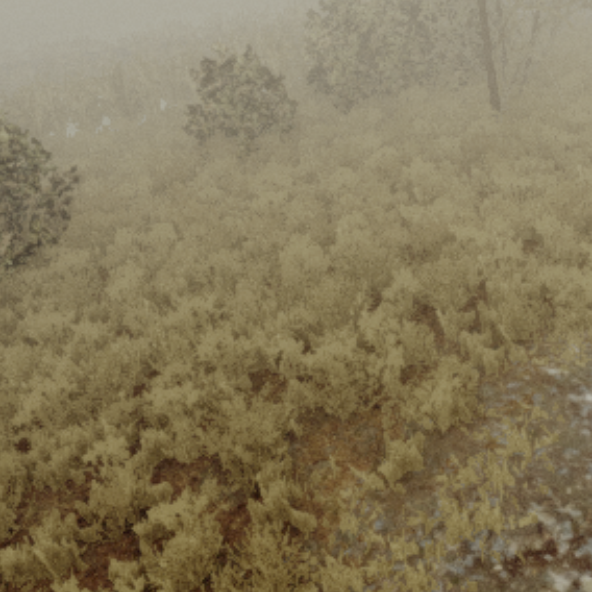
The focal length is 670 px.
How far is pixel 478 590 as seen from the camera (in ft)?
15.6

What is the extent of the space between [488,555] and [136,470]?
9.35ft

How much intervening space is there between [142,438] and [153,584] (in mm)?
1397

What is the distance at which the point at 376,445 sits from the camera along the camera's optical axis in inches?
240

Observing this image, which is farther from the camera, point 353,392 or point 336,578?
point 353,392

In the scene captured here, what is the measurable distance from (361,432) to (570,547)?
6.51ft

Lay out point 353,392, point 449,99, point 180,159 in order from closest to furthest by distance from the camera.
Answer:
point 353,392 < point 449,99 < point 180,159

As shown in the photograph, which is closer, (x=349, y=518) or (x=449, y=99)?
(x=349, y=518)

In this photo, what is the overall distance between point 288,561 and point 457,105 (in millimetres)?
10531

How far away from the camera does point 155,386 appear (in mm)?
7016

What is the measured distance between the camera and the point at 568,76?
504 inches

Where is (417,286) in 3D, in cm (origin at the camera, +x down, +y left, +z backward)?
(-14, -133, -726)

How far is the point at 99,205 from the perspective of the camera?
40.3 ft

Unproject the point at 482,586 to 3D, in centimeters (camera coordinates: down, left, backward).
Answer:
(186, -125, -477)

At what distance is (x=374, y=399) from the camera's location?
627 cm

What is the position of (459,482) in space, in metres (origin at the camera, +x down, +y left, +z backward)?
(1.41, -1.30, -5.54)

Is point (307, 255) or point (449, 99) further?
point (449, 99)

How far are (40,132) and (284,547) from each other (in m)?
15.8

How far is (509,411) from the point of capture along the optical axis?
606 cm

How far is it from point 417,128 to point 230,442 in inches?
339

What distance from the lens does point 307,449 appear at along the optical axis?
6.26 m

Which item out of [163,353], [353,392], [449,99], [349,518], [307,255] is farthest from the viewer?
[449,99]
